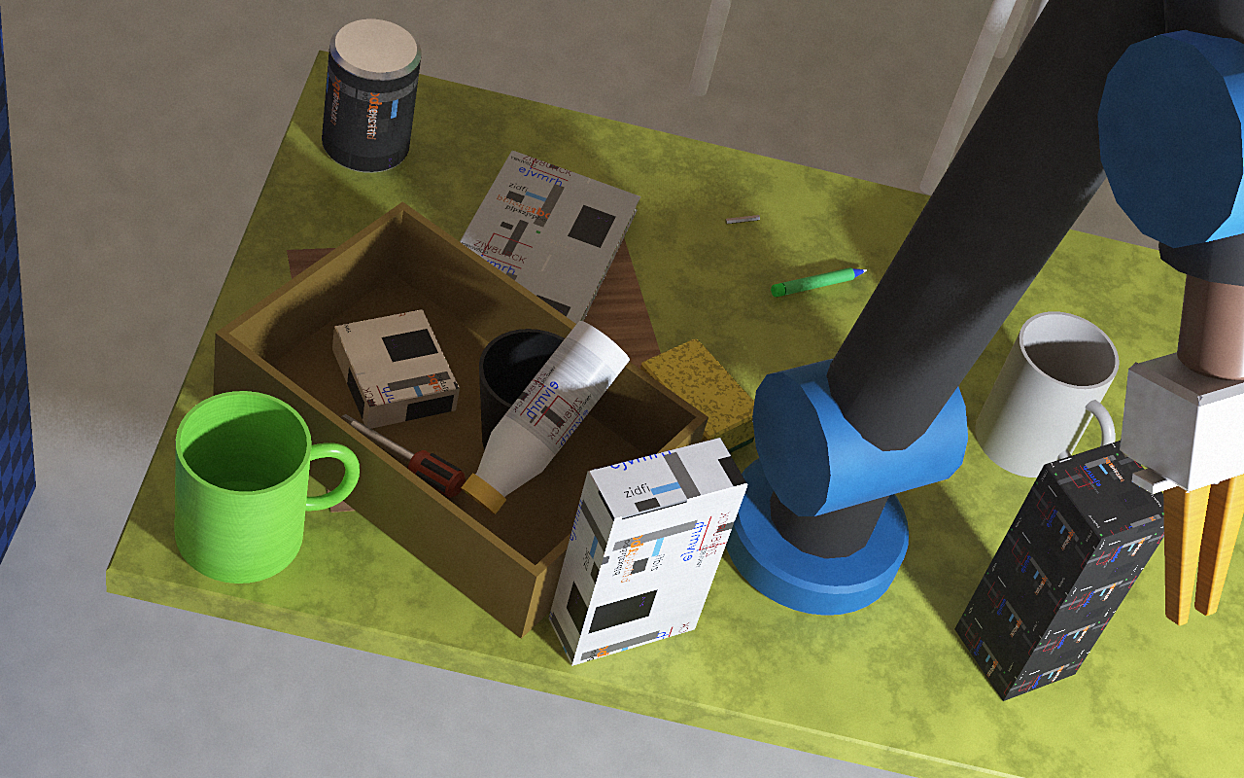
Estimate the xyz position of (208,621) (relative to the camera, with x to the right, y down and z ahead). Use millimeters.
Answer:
(-468, 263, 2219)

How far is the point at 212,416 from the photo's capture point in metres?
1.343

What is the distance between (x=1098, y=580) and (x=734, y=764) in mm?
973

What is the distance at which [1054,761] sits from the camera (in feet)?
4.534

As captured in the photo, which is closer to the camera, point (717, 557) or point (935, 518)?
point (717, 557)

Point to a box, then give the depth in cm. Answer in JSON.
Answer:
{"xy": [1061, 570], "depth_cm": 130.6}

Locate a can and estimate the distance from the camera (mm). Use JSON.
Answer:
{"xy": [370, 95], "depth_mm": 1576}

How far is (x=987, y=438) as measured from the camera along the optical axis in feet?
5.096

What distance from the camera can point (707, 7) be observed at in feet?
10.230

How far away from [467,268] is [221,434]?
0.247 metres

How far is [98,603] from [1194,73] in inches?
63.01

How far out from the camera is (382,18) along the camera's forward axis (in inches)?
116.45

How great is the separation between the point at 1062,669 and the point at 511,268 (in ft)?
1.739

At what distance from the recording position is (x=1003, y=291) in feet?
3.836

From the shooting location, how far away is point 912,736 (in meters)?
1.374

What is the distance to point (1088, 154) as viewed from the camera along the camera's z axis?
106.0 cm

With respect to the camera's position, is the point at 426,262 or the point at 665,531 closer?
the point at 665,531

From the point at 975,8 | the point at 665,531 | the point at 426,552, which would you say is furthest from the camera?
the point at 975,8

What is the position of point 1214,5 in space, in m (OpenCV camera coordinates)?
(0.278, -0.180, 0.919)
